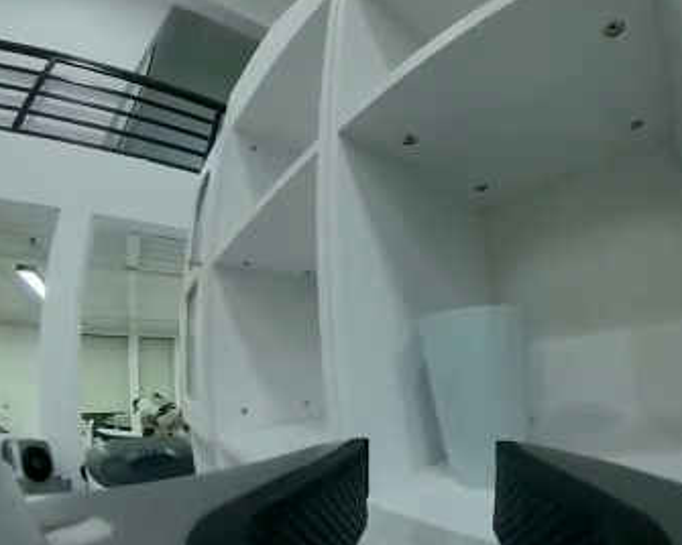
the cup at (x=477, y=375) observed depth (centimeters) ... 17.3
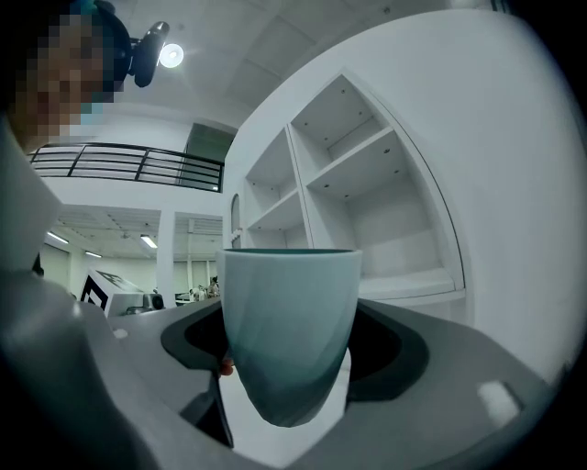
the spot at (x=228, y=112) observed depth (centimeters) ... 250.6
